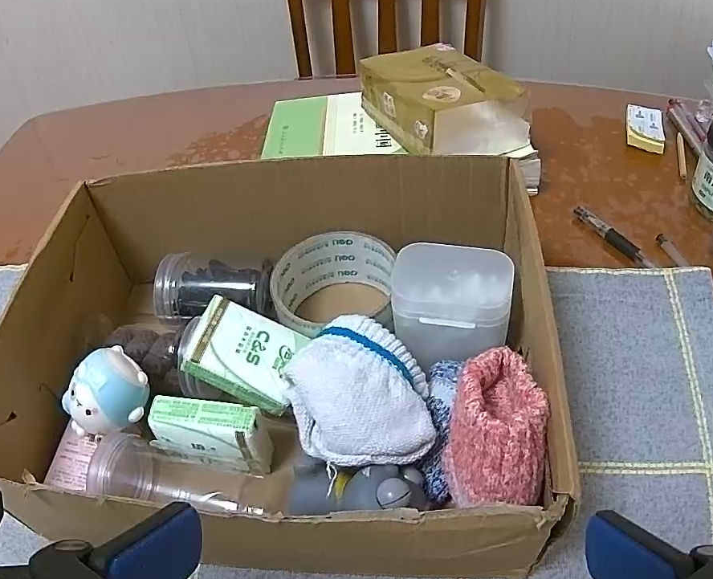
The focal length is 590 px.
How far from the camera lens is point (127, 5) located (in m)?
1.146

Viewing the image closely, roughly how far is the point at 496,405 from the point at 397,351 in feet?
0.259

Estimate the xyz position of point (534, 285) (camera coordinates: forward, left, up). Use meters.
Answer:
(0.282, -0.086, 0.003)

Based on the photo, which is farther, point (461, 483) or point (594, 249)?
point (594, 249)

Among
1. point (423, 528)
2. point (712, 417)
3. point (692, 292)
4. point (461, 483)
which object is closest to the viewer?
point (423, 528)

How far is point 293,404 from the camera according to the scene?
11.78 inches

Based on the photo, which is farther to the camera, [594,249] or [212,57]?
[212,57]

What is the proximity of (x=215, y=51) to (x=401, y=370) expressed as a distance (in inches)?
44.53

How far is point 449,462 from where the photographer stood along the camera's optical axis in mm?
259

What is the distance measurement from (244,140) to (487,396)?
43.0cm

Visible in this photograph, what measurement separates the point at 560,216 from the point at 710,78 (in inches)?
36.77

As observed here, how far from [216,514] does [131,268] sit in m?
0.277

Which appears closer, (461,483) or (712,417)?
(461,483)

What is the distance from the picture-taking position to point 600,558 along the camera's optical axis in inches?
4.46

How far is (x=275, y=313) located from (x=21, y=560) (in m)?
0.233

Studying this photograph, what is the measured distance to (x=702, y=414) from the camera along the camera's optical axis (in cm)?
32.6

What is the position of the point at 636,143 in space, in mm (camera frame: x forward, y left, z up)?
(527, -267, 150)

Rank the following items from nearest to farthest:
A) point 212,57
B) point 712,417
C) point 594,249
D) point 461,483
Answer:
point 461,483
point 712,417
point 594,249
point 212,57

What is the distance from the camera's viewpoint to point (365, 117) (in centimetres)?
54.9

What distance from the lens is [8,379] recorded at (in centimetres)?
29.5

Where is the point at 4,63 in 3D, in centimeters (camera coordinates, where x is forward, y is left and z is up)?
(126.0, 89.3, 60.3)

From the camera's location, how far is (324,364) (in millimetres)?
291

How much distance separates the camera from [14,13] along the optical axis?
115.5 cm
